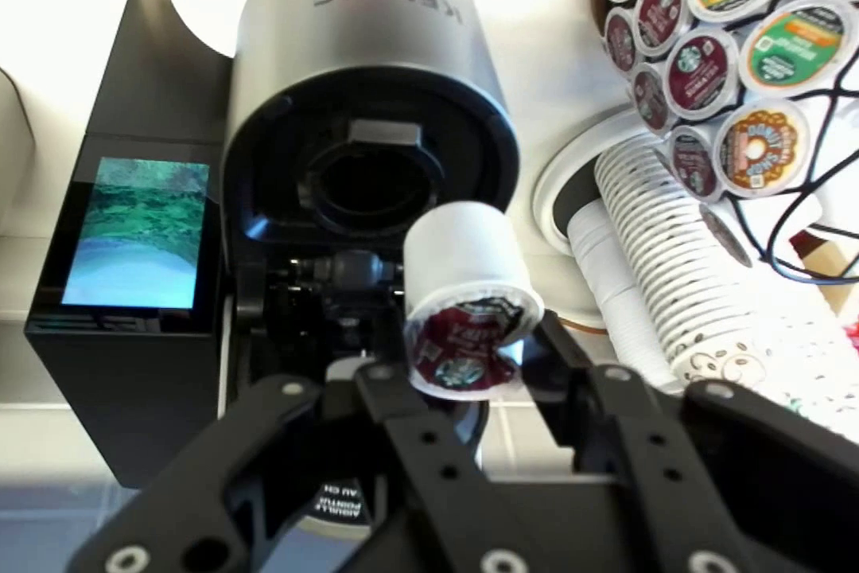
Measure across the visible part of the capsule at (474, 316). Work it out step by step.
Real size: about 6.2 cm
Edge pixels: (474, 201), (474, 400)
Apparent size = 400 - 201 = 199 px
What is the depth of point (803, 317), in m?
0.455
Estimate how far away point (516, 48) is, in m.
0.511
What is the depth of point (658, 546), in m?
0.072
